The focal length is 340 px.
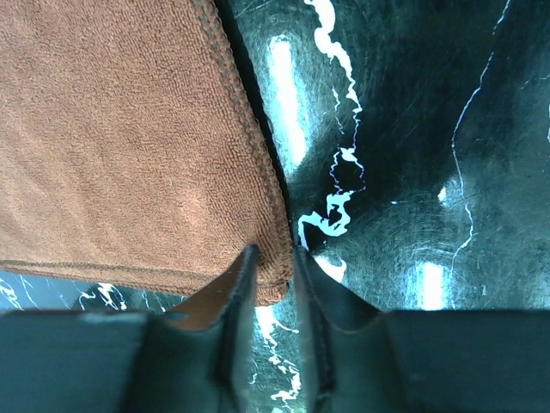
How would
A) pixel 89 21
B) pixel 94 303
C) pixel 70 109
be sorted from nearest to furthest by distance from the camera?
pixel 89 21
pixel 70 109
pixel 94 303

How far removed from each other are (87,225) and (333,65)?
0.165 metres

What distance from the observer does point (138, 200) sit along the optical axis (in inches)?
6.38

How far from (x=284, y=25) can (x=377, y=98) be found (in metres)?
0.036

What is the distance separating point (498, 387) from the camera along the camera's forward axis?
0.030m

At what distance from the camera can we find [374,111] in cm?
10.6

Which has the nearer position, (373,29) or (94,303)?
(373,29)

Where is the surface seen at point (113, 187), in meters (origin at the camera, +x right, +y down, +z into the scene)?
(-0.081, -0.011, 0.164)

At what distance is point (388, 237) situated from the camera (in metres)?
0.130

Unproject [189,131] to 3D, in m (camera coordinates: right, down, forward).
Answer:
(-0.034, -0.030, 0.129)

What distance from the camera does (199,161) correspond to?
13.5 cm

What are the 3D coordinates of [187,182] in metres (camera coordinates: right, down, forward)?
(-0.039, -0.012, 0.144)

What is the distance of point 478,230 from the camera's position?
11.5cm

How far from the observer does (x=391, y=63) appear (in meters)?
0.096

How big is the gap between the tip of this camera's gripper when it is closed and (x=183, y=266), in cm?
5.7

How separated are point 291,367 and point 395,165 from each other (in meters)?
0.152

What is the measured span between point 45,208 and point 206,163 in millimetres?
133

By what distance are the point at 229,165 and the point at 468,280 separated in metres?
0.102

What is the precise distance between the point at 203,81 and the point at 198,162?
0.033 m

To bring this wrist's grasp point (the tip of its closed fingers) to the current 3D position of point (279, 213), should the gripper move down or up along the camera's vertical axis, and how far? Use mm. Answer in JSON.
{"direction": "up", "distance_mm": 18}

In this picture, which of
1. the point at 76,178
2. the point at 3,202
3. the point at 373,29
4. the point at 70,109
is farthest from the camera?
the point at 3,202

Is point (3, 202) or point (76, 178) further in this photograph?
point (3, 202)

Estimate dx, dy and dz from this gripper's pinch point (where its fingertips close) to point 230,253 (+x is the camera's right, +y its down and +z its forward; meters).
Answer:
(-0.020, 0.001, 0.007)

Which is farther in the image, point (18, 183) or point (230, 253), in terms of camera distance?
point (18, 183)

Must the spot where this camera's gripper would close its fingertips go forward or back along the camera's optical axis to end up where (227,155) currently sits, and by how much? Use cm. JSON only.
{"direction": "back", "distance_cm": 2.1}

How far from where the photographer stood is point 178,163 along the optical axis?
14.0 cm

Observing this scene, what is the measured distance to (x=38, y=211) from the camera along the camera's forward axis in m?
0.207
